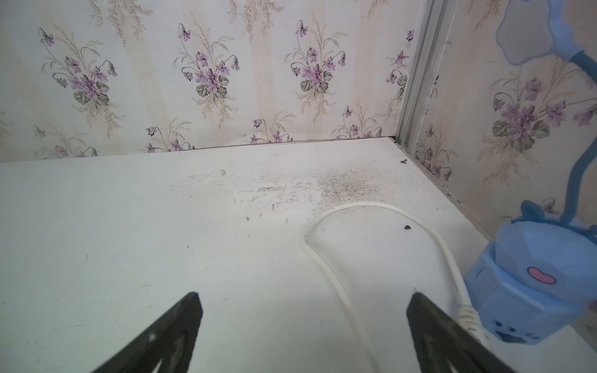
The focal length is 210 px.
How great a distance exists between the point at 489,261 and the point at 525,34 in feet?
0.950

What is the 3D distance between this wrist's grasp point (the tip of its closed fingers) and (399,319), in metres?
0.148

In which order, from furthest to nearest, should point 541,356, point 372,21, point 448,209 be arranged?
1. point 372,21
2. point 448,209
3. point 541,356

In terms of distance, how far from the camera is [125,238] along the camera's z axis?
0.886ft

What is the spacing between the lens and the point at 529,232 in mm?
153

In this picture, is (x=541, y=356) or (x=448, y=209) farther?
(x=448, y=209)

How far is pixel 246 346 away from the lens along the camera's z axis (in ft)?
0.583

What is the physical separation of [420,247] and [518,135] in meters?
0.204

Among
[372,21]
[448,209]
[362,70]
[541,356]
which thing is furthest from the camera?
[362,70]

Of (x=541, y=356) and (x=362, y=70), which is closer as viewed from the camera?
(x=541, y=356)

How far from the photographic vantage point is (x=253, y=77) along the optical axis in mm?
433

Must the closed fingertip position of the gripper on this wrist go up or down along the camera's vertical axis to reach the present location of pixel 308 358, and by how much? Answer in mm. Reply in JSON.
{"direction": "down", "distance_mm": 81}

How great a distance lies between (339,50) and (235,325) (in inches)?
18.09

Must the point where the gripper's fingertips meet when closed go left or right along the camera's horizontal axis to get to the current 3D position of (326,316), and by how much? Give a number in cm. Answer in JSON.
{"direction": "right", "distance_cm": 2.6}

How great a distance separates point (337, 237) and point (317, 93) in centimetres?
31.6

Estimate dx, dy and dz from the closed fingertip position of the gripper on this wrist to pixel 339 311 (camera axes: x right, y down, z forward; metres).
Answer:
(0.039, 0.061, 0.103)

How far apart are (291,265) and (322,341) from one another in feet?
0.249

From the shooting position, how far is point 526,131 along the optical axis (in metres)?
0.275

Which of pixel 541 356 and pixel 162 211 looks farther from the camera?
pixel 162 211

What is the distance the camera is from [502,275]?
162mm

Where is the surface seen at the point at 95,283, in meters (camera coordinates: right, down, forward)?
(-0.215, 0.097, 0.223)

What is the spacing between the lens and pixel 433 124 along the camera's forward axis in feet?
1.424

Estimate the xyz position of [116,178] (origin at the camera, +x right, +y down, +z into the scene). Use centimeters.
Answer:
(-33.3, -1.2, 38.3)

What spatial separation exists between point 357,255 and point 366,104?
0.357m

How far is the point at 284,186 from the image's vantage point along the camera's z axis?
0.359m

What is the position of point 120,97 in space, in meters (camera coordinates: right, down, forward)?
(-0.365, -0.170, 0.430)

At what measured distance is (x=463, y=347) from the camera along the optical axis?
0.207ft
